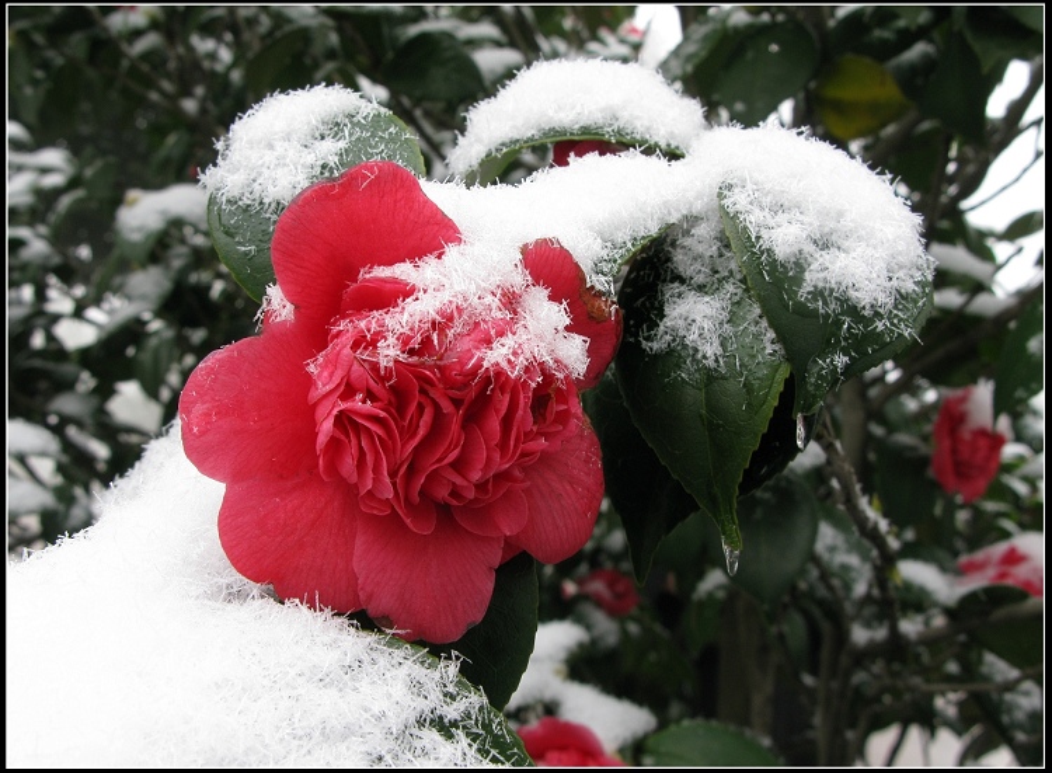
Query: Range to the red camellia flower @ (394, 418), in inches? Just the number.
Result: 8.0
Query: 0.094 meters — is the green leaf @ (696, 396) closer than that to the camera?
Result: Nope
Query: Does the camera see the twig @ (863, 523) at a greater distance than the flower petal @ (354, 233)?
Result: Yep
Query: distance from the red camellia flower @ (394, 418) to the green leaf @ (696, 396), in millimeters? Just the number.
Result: 62
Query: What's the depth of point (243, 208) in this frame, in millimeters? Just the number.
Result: 237
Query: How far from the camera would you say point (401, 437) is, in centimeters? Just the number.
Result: 20.2
